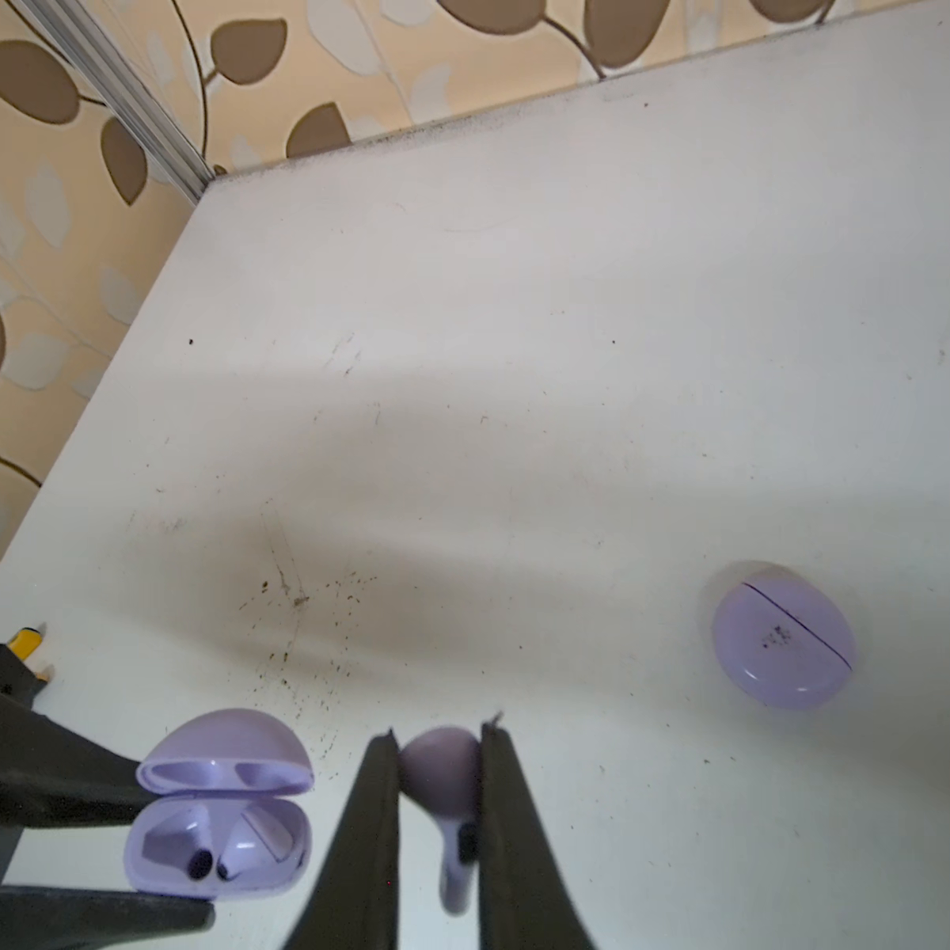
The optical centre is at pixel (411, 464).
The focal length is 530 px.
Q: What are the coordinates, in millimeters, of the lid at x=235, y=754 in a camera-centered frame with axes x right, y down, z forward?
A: [-55, 76, 147]
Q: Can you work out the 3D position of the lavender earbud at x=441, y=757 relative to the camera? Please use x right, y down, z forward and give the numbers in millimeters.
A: [1, 47, 90]
